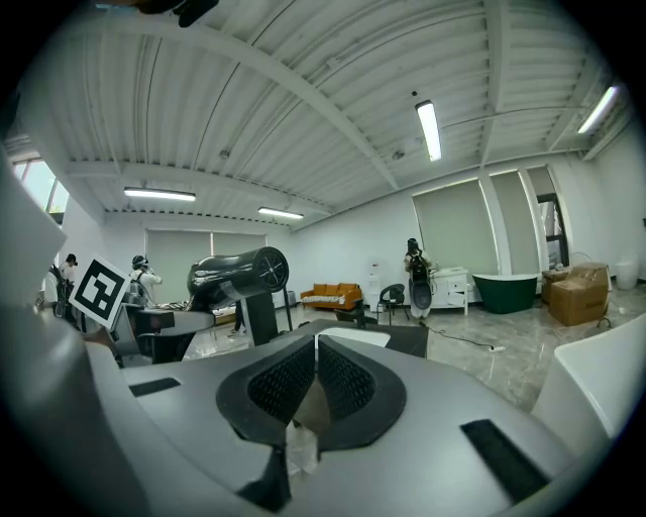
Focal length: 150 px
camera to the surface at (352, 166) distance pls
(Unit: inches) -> It's roughly 93.0 inches from the lens.
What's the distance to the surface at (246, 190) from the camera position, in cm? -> Close to 236.7 centimeters.
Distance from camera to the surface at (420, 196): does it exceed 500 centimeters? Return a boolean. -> False
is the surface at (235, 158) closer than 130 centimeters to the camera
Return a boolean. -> False
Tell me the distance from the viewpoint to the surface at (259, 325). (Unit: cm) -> The depth is 173.3 centimeters.
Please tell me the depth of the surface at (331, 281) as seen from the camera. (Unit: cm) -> Roughly 430.0 centimeters from the viewpoint.
